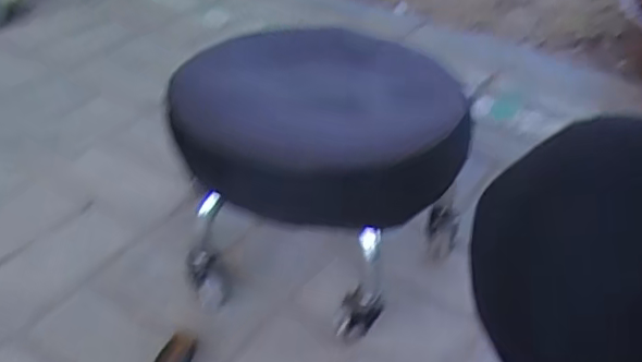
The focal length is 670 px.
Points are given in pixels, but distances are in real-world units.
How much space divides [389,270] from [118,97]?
1.631ft

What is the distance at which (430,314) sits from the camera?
74.7 centimetres

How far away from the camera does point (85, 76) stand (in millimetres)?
1074

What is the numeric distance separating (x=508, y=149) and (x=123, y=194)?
57.0 cm

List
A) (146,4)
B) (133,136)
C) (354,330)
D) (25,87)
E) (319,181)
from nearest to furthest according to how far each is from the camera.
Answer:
(319,181), (354,330), (133,136), (25,87), (146,4)

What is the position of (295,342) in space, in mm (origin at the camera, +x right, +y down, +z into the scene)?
(-27, 169, 700)

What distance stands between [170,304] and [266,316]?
0.10 m

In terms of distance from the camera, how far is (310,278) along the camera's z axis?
2.624 ft

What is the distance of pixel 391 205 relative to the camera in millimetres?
642

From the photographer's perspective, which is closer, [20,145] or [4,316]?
[4,316]

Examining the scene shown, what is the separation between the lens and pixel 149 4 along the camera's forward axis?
123.2 centimetres

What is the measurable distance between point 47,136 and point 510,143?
2.244 feet

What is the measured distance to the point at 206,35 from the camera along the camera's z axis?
1133 millimetres

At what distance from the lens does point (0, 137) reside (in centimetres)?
96.3

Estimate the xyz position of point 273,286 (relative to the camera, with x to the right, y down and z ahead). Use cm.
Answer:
(-5.4, 12.0, 76.6)

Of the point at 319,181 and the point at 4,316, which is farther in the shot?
the point at 4,316

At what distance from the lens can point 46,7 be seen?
1267mm

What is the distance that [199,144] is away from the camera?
0.64 m

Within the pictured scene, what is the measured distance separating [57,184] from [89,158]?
58 millimetres

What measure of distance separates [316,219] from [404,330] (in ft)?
0.57

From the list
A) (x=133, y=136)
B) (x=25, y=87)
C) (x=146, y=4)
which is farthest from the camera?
(x=146, y=4)

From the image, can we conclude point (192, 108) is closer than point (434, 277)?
Yes

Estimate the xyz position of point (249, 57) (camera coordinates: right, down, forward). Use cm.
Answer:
(-7.5, -12.9, 69.8)
